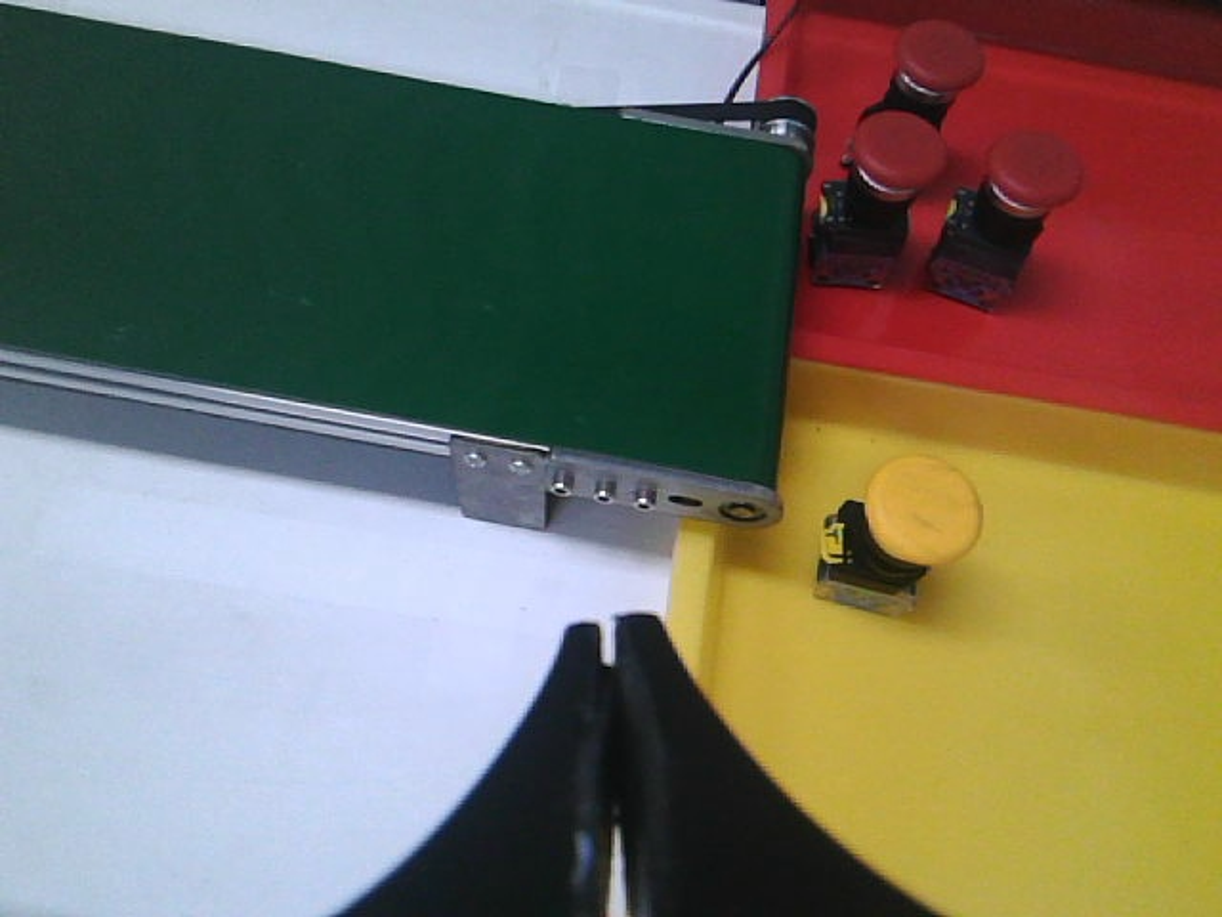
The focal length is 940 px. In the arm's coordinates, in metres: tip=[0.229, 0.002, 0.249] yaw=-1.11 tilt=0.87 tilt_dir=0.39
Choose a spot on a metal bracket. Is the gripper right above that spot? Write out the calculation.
Metal bracket: pixel (499, 476)
Spot straight below the gripper: (570, 865)
Offset right in the picture ≈ -0.028 m
Offset up in the picture ≈ 0.119 m
Picture right, in the arm's axes = (cos(yaw), sin(yaw)) = (cos(-1.11), sin(-1.11)) = (0.445, -0.896)
Picture up, in the arm's axes = (-sin(yaw), cos(yaw)) = (0.896, 0.445)
Move = offset right · picture right + offset up · picture up = -0.028 · (0.445, -0.896) + 0.119 · (0.896, 0.445) = (0.094, 0.078) m
Target = tip + move = (0.229, 0.002) + (0.094, 0.078) = (0.323, 0.080) m
Length of the move = √(0.094² + 0.078²) = 0.122 m
Lined up (within 0.02 m)? 0.122 ≥ 0.02, so no
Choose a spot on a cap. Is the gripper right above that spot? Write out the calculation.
Cap: pixel (923, 507)
Spot straight below the gripper: (570, 865)
Offset right in the picture ≈ 0.109 m
Offset up in the picture ≈ 0.096 m
Picture right, in the arm's axes = (cos(yaw), sin(yaw)) = (cos(-1.11), sin(-1.11)) = (0.445, -0.896)
Picture up, in the arm's axes = (-sin(yaw), cos(yaw)) = (0.896, 0.445)
Move = offset right · picture right + offset up · picture up = 0.109 · (0.445, -0.896) + 0.096 · (0.896, 0.445) = (0.135, -0.055) m
Target = tip + move = (0.229, 0.002) + (0.135, -0.055) = (0.364, -0.053) m
Length of the move = √(0.135² + (-0.055)²) = 0.146 m
Lined up (within 0.02 m)? 0.146 ≥ 0.02, so no
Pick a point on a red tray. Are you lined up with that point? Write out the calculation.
Red tray: pixel (1110, 325)
Spot straight below the gripper: (570, 865)
Offset right in the picture ≈ 0.244 m
Offset up in the picture ≈ 0.223 m
Picture right, in the arm's axes = (cos(yaw), sin(yaw)) = (cos(-1.11), sin(-1.11)) = (0.445, -0.896)
Picture up, in the arm's axes = (-sin(yaw), cos(yaw)) = (0.896, 0.445)
Move = offset right · picture right + offset up · picture up = 0.244 · (0.445, -0.896) + 0.223 · (0.896, 0.445) = (0.308, -0.119) m
Target = tip + move = (0.229, 0.002) + (0.308, -0.119) = (0.537, -0.117) m
Length of the move = √(0.308² + (-0.119)²) = 0.330 m
Lined up (within 0.02 m)? 0.330 ≥ 0.02, so no
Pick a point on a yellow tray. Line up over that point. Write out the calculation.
Yellow tray: pixel (1007, 744)
Spot straight below the gripper: (570, 865)
Offset right in the picture ≈ 0.159 m
Offset up in the picture ≈ 0.039 m
Picture right, in the arm's axes = (cos(yaw), sin(yaw)) = (cos(-1.11), sin(-1.11)) = (0.445, -0.896)
Picture up, in the arm's axes = (-sin(yaw), cos(yaw)) = (0.896, 0.445)
Move = offset right · picture right + offset up · picture up = 0.159 · (0.445, -0.896) + 0.039 · (0.896, 0.445) = (0.106, -0.125) m
Target = tip + move = (0.229, 0.002) + (0.106, -0.125) = (0.335, -0.123) m
Length of the move = √(0.106² + (-0.125)²) = 0.164 m
Lined up already (within 0.02 m)? 0.164 ≥ 0.02, so no
